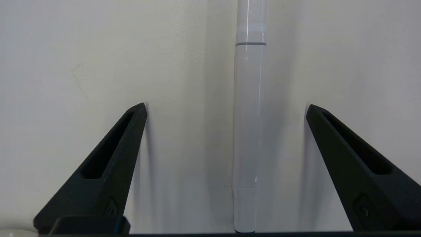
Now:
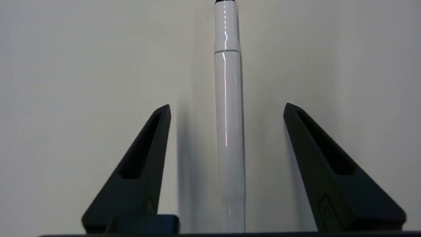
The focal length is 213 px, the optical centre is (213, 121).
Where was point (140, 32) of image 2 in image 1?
out of view
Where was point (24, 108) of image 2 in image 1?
out of view
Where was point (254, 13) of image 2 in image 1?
out of view
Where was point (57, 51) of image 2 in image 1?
out of view
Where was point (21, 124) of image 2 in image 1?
out of view
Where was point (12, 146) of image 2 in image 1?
out of view
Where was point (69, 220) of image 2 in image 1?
out of view
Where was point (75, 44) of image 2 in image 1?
out of view
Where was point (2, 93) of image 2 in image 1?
out of view
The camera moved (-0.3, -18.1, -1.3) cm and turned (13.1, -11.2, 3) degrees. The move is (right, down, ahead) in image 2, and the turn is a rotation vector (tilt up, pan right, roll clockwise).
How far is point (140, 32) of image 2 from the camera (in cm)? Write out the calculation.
Match in image 1: out of view, so can't triangulate
Depth ≈ 16.0 cm
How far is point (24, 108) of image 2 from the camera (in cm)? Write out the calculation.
Match in image 1: out of view, so can't triangulate
Depth ≈ 18.2 cm
